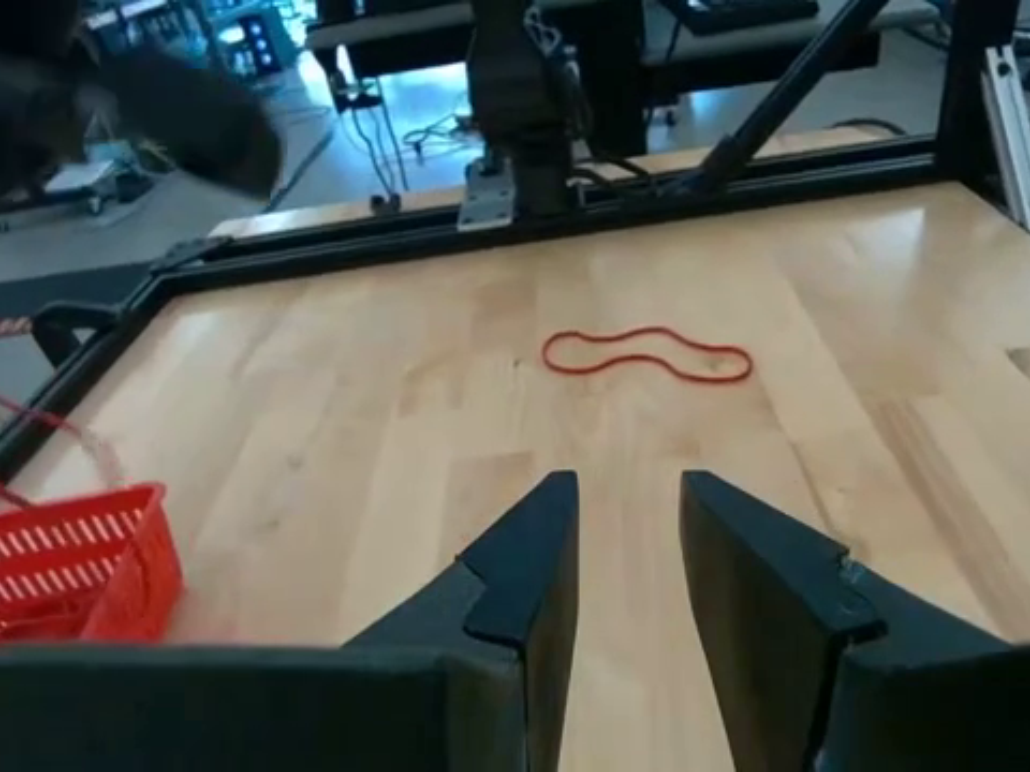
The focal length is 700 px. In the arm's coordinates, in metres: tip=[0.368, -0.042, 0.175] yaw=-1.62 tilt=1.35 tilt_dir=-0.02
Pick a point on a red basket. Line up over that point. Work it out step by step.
Red basket: at (59, 571)
Spot straight below the gripper: below the picture
Error right in the picture: about -0.289 m
Error up in the picture: about 0.160 m
Picture right, in the arm's axes = (cos(yaw), sin(yaw)) = (cos(-1.62), sin(-1.62)) = (-0.049, -0.999)
Picture up, in the arm's axes = (-sin(yaw), cos(yaw)) = (0.999, -0.049)
Move = error right * picture right + error up * picture up = -0.289 * (-0.049, -0.999) + 0.160 * (0.999, -0.049) = (0.174, 0.281) m
New position = tip + move = (0.368, -0.042) + (0.174, 0.281) = (0.542, 0.239) m
Length of the move = sqrt(0.174^2 + 0.281^2) = 0.331 m
Lined up before moving (within 0.02 m)? 0.331 >= 0.02, so no
